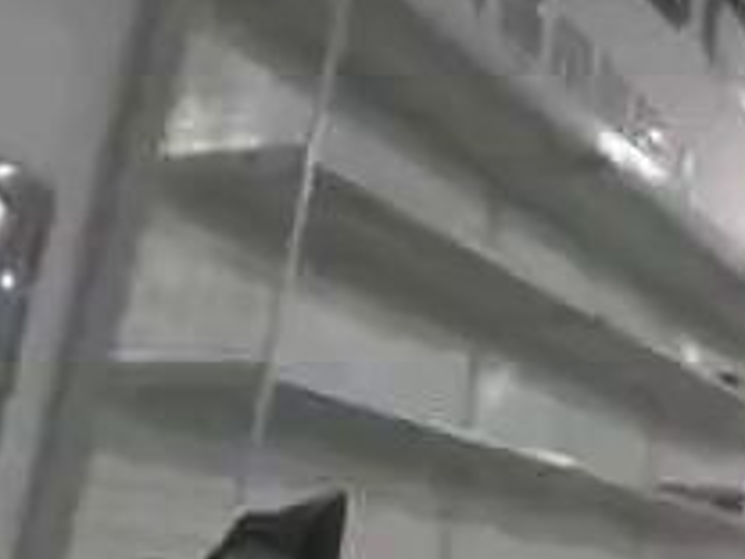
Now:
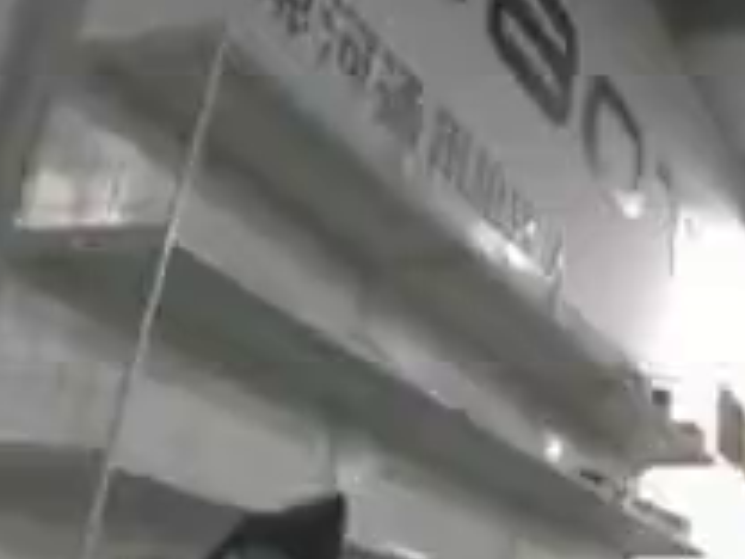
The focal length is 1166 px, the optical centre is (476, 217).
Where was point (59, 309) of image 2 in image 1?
[209, 232]
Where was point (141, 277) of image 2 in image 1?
[287, 197]
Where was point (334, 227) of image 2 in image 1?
[463, 141]
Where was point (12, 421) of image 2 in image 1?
[174, 340]
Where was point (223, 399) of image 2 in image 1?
[366, 314]
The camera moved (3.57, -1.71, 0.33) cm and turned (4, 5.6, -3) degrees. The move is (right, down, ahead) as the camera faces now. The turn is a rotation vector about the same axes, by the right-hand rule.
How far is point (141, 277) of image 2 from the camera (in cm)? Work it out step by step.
Match in image 1: (287, 197)
Lens distortion: small
With the camera's turn undone = (287, 197) rotated by (-4, -5.6, 3) degrees = (167, 266)
Disparity in x = 167 - 141 = 26 px
Pixels from centre = 167 - 476 = -309 px
Depth = (focal length * move right - pixels from centre * move ahead) / disparity = (1166 * 3.57 - (-309) * 0.33) / 26 = (4162.62 - (-101.97)) / 26 = 4264.59 / 26 = 164.0 cm
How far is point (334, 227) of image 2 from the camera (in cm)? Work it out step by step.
Match in image 1: (463, 141)
Lens distortion: small
With the camera's turn undone = (463, 141) rotated by (-4, -5.6, 3) degrees = (351, 219)
Disparity in x = 351 - 334 = 17 px
Pixels from centre = 351 - 476 = -125 px
Depth = (focal length * move right - pixels from centre * move ahead) / disparity = (1166 * 3.57 - (-125) * 0.33) / 17 = (4162.62 - (-41.25)) / 17 = 4203.87 / 17 = 247.3 cm
